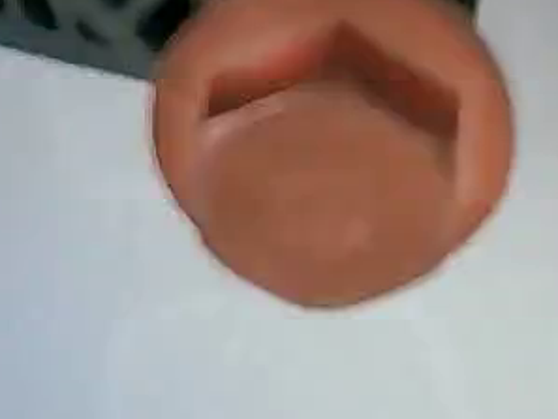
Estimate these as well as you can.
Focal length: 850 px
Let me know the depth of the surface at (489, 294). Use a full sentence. Relative to the camera, the surface at (489, 294) sits at a depth of 235 mm.
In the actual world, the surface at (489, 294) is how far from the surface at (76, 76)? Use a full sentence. The segment joining the surface at (489, 294) and the surface at (76, 76) has a length of 125 mm.
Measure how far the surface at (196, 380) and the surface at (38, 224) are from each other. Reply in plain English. Straight-line distance, the surface at (196, 380) to the surface at (38, 224): 56 mm.
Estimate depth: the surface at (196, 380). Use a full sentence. The surface at (196, 380) appears at a camera distance of 219 mm.
